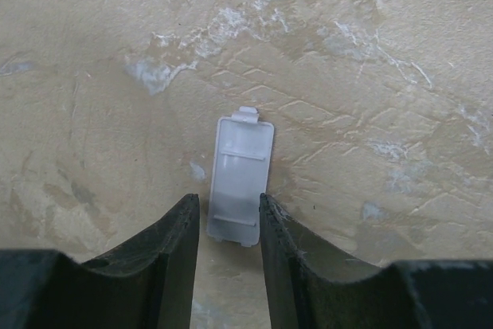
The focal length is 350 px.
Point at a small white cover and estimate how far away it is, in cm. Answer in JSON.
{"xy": [244, 137], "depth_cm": 14.8}
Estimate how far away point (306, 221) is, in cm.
15.1
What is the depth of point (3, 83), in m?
0.165
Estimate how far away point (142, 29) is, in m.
0.148
